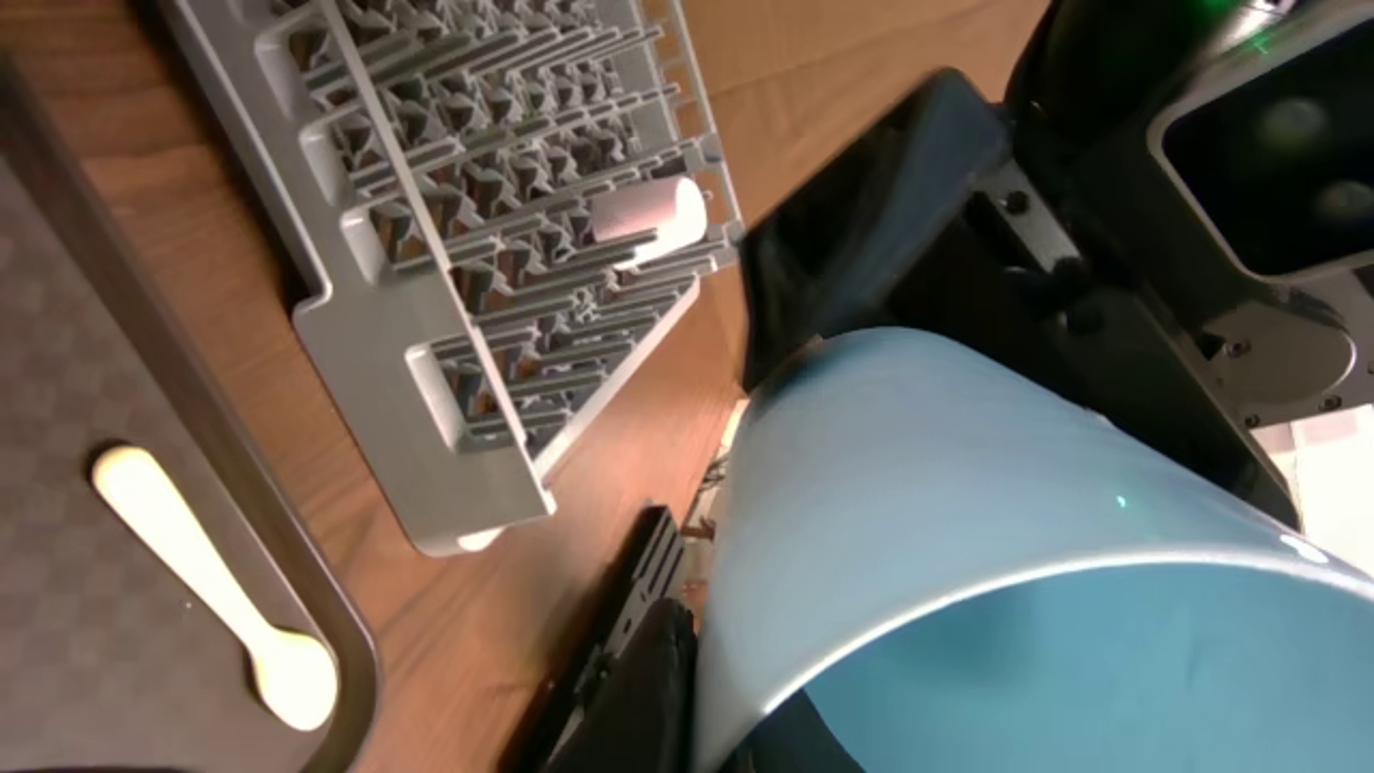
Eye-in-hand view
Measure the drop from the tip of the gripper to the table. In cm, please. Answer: 28.1 centimetres
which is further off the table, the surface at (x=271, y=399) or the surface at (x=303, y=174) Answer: the surface at (x=303, y=174)
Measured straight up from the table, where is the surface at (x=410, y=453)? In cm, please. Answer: 3.5 centimetres
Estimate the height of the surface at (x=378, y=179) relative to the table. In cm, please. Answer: 8.7 centimetres
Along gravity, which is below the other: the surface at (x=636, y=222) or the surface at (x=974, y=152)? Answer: the surface at (x=636, y=222)
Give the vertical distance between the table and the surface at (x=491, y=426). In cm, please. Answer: 8.7 centimetres
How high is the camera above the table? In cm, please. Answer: 32.3 centimetres
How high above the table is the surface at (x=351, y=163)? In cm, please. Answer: 7.5 centimetres
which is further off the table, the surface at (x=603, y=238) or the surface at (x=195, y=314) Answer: the surface at (x=603, y=238)
